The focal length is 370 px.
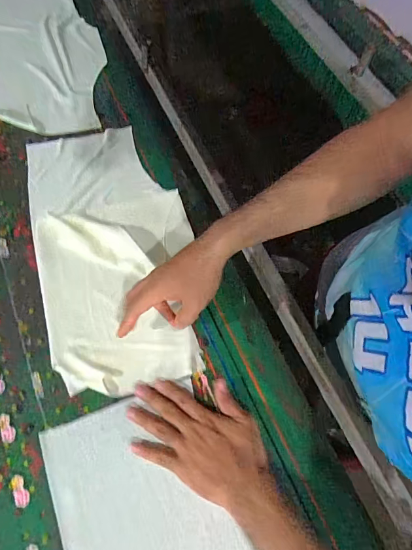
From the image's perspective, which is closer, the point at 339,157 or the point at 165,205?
the point at 339,157

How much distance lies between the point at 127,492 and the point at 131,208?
0.41 meters

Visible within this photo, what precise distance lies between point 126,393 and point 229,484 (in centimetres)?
17.5

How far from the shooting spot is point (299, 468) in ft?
1.50

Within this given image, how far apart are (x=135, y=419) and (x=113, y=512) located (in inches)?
4.21

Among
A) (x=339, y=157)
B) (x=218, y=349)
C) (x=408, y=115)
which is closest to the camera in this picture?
(x=408, y=115)

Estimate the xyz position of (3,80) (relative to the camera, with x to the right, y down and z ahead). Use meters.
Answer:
(-0.396, -0.379, 0.727)

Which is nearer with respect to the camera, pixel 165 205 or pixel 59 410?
pixel 59 410

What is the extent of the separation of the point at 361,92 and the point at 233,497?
86.5cm

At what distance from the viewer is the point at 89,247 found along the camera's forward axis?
22.94 inches

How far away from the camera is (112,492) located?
0.46m

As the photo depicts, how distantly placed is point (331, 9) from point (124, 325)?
35.91 inches

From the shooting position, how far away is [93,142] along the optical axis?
2.233 ft

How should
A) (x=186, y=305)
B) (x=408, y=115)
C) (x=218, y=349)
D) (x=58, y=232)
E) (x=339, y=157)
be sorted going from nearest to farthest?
1. (x=408, y=115)
2. (x=339, y=157)
3. (x=186, y=305)
4. (x=218, y=349)
5. (x=58, y=232)

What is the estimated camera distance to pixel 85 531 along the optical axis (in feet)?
1.44

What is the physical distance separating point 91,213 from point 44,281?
136 mm

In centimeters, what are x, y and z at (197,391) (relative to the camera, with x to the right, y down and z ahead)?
(-1.2, 16.1, 51.3)

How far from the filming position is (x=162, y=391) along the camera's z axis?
0.50m

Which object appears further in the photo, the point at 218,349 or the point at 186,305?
the point at 218,349

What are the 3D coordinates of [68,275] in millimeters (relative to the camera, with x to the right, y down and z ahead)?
(-209, 1, 568)

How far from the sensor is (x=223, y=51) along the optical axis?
0.90 meters

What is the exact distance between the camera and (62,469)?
462mm

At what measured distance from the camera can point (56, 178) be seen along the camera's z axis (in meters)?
0.65
